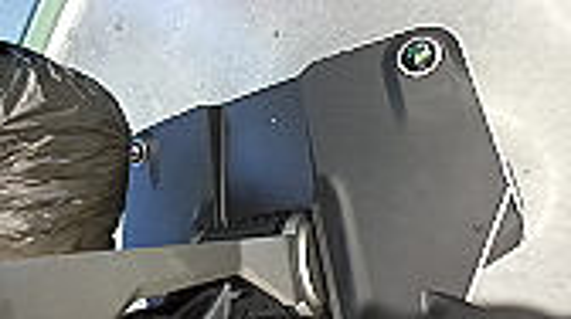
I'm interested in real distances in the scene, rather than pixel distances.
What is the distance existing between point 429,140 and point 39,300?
44.2 cm

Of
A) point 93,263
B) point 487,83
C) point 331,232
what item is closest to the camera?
point 93,263

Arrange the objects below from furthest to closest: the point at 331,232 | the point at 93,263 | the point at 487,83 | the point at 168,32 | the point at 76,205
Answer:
the point at 168,32
the point at 487,83
the point at 331,232
the point at 76,205
the point at 93,263

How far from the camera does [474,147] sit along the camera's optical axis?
412 mm

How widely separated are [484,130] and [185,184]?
50.5 cm

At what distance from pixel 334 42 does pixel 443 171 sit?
1.480 feet

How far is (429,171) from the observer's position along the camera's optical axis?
1.400 feet

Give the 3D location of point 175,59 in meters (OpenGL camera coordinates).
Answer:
(-0.332, 0.304, -0.931)

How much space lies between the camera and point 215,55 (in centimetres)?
87.3

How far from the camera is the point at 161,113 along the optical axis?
37.01 inches

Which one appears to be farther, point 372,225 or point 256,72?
point 256,72

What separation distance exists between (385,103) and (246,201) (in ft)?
0.94

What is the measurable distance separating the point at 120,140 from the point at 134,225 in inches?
12.58

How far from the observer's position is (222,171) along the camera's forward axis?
1.922 ft

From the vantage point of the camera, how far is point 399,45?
418mm

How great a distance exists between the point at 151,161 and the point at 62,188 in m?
0.37

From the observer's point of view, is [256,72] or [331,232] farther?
[256,72]

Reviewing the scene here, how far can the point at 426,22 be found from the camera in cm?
66.6

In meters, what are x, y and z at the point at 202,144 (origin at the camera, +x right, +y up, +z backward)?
(-0.160, 0.030, -0.596)

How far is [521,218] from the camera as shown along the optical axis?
1.156ft

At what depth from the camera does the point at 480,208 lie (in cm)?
39.8

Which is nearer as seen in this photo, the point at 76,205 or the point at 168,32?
the point at 76,205

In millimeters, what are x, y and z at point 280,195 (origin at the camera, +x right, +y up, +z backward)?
(-7, -61, -522)
